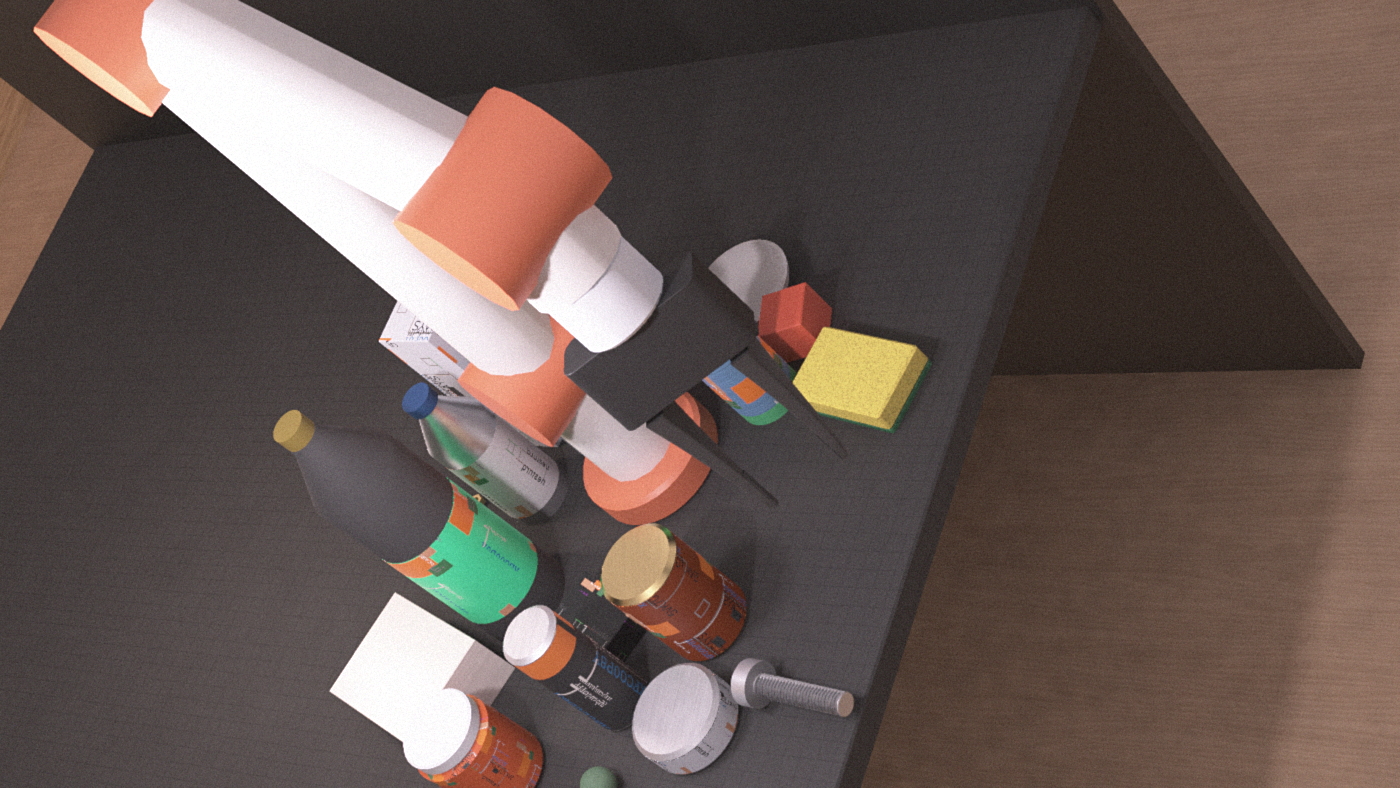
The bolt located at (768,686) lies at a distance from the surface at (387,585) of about 0.5 meters.
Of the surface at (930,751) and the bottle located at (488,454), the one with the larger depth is the surface at (930,751).
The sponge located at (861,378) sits 1.8 meters from the camera.
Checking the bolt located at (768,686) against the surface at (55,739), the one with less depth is the bolt located at (768,686).
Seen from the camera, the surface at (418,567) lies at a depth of 1.9 meters.
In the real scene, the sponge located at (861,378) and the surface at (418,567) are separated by 0.4 meters, point to point.
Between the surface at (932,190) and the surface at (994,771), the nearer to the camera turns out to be the surface at (932,190).
